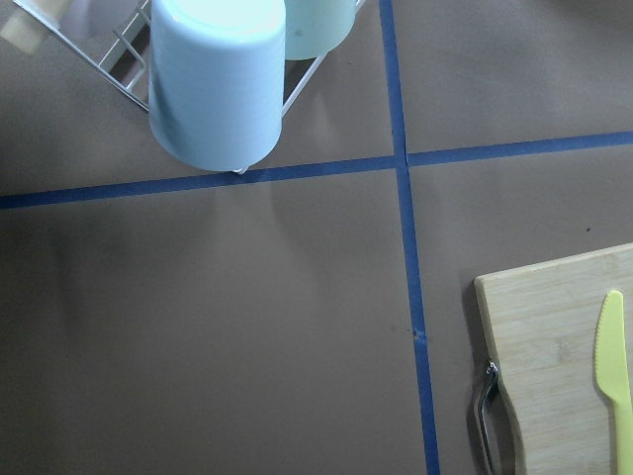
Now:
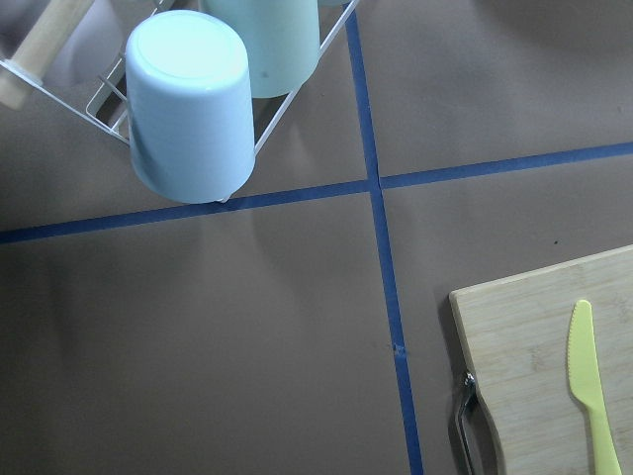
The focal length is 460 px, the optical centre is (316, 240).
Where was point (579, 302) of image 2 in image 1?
[610, 292]
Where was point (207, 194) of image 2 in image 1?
[230, 161]
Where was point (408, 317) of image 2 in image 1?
[431, 301]
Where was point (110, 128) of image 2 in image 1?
[125, 87]
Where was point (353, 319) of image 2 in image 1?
[373, 301]
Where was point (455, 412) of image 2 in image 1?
[474, 401]
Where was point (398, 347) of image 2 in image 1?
[418, 332]
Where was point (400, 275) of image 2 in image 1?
[423, 258]
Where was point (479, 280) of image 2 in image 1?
[506, 266]
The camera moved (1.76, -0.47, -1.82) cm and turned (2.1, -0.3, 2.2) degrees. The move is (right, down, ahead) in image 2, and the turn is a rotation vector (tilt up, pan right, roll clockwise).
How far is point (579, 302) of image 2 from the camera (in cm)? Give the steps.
In image 1: (610, 292)
Lens distortion: small
With the camera's turn undone = (610, 292) rotated by (-2.1, 0.3, -2.2) degrees = (617, 298)
Disparity in x = 617 − 579 = 38 px
Pixels from centre = 617 − 316 = 301 px
Depth = (focal length × move right − pixels from centre × move ahead) ÷ disparity = (460 × 1.76 − 301 × (-1.82)) ÷ 38 = (809.6 − (-547.82)) ÷ 38 = 1357.42 ÷ 38 = 35.7 cm
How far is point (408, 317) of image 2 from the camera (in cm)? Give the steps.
In image 1: (431, 301)
Lens distortion: small
With the camera's turn undone = (431, 301) rotated by (-2.1, 0.3, -2.2) degrees = (437, 314)
Disparity in x = 437 − 408 = 29 px
Pixels from centre = 437 − 316 = 121 px
Depth = (focal length × move right − pixels from centre × move ahead) ÷ disparity = (460 × 1.76 − 121 × (-1.82)) ÷ 29 = (809.6 − (-220.22)) ÷ 29 = 1029.82 ÷ 29 = 35.5 cm
